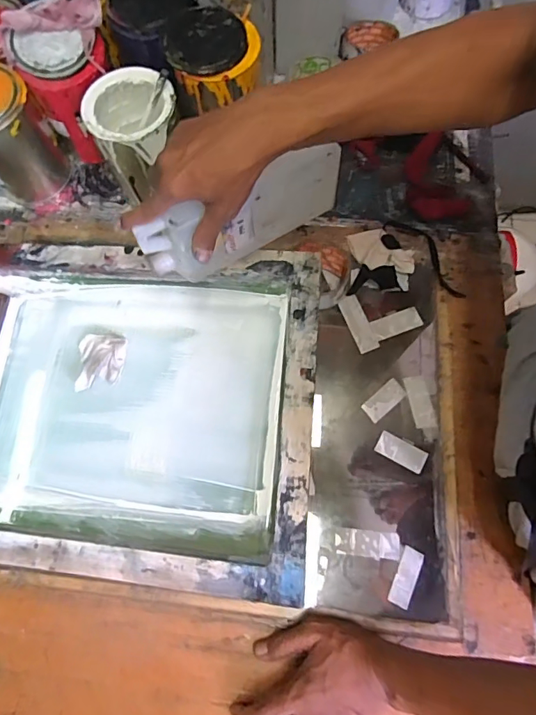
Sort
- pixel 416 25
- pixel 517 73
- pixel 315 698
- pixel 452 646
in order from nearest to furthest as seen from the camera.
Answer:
pixel 517 73 → pixel 315 698 → pixel 452 646 → pixel 416 25

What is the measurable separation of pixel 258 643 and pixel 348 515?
6.25 inches

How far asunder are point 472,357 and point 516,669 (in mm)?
313

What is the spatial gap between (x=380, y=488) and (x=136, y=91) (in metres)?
0.570

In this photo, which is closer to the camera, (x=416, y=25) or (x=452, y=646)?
(x=452, y=646)

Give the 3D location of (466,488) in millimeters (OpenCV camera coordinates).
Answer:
(222, 145, 545)

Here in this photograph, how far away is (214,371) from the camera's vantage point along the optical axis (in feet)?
1.788

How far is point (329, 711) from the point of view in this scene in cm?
46.1

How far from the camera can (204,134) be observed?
1.197ft

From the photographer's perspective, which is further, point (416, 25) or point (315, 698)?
point (416, 25)

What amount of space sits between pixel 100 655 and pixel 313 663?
22.3 centimetres

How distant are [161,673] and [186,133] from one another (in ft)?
1.741

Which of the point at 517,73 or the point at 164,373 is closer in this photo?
the point at 517,73

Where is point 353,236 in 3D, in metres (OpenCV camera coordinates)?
(0.114, -0.164, 0.619)

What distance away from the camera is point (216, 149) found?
1.202 ft

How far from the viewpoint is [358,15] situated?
2.338ft

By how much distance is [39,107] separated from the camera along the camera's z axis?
0.560 metres

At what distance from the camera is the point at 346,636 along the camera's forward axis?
1.588 ft

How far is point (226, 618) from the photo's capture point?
0.519 m

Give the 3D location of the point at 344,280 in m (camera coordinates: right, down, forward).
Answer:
(0.097, -0.100, 0.597)

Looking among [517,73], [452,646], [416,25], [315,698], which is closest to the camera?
[517,73]

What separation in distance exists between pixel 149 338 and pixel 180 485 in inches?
6.91

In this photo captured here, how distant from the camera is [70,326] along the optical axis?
57.8 centimetres
